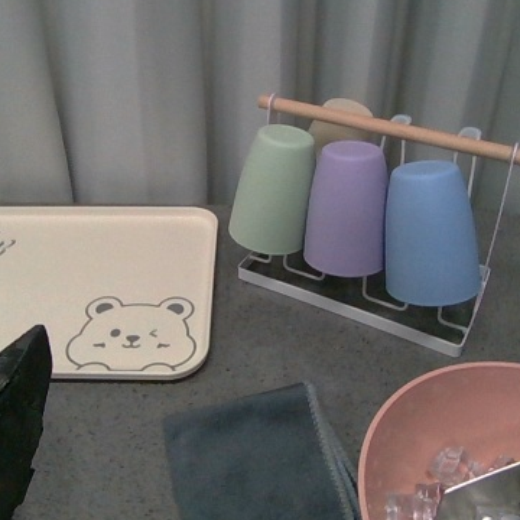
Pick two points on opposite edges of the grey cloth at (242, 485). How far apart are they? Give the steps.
True span ≈ 12.3 cm
Endpoints: (176, 502), (347, 459)
Span in the image = √((347 − 176)² + (502 − 459)²) = 176 px
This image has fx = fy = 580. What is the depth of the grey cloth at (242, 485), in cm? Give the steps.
Distance = focal length × true span ÷ span in the image = 580 × 12.3 ÷ 176 = 40.5 cm
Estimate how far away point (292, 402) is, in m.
0.45
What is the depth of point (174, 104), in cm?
68.2
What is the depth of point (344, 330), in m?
0.54
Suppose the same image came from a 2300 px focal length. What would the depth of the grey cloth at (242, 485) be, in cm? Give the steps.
Distance = focal length × true span ÷ span in the image = 2300 × 12.3 ÷ 176 = 160.7 cm
